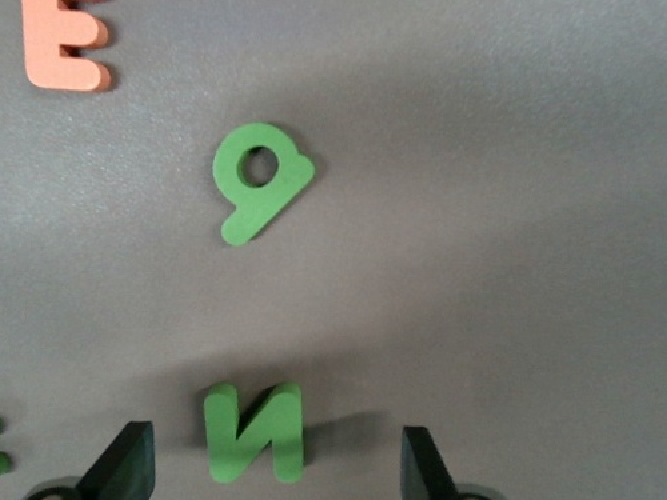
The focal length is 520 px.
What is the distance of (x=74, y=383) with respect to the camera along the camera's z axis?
160mm

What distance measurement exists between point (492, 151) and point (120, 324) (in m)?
0.123

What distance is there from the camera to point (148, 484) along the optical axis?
0.482ft

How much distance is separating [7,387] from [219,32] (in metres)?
0.129

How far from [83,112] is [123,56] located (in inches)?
0.77

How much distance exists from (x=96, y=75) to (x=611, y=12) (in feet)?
0.455

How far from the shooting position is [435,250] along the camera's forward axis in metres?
0.155

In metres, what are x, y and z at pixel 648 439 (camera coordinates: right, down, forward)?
(0.103, 0.062, 0.171)

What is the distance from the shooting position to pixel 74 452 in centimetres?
16.6

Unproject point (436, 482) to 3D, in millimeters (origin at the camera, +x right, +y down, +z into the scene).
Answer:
(24, 55, 122)

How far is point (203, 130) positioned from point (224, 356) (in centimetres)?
6.9

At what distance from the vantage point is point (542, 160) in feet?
0.494

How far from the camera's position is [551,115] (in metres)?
0.148

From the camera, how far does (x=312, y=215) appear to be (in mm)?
152

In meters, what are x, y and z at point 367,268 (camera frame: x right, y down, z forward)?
(0.010, 0.006, 0.156)

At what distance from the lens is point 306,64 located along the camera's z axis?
14.3 centimetres

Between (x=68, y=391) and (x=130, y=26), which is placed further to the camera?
(x=68, y=391)

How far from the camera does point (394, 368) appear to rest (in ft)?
0.534

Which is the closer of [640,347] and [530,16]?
[530,16]
